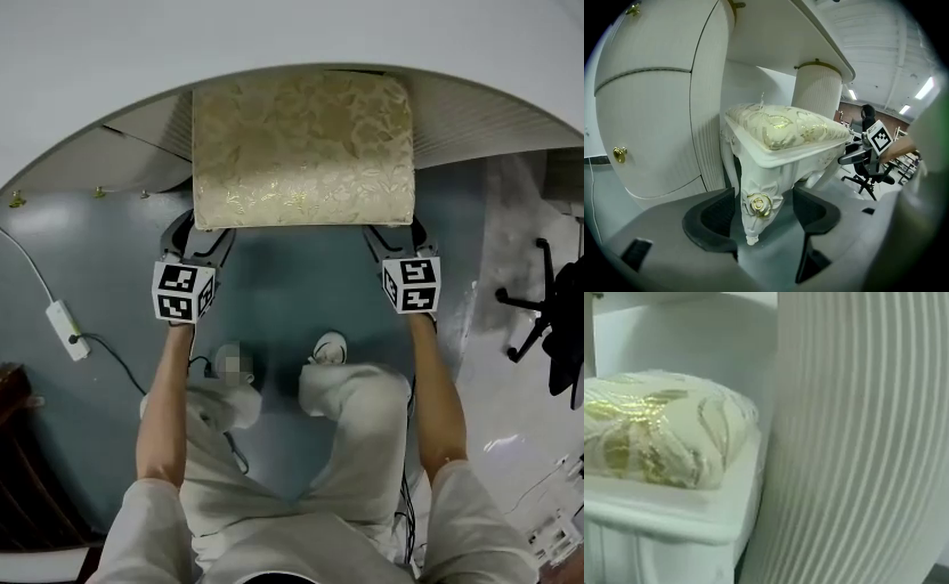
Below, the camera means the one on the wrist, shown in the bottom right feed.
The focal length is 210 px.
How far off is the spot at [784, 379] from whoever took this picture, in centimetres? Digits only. 29.3
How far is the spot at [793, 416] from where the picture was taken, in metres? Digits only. 0.268
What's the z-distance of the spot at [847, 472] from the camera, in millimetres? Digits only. 220
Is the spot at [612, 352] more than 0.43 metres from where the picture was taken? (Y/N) Y
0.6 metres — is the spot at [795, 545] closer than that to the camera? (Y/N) Y
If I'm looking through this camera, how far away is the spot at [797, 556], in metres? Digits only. 0.247
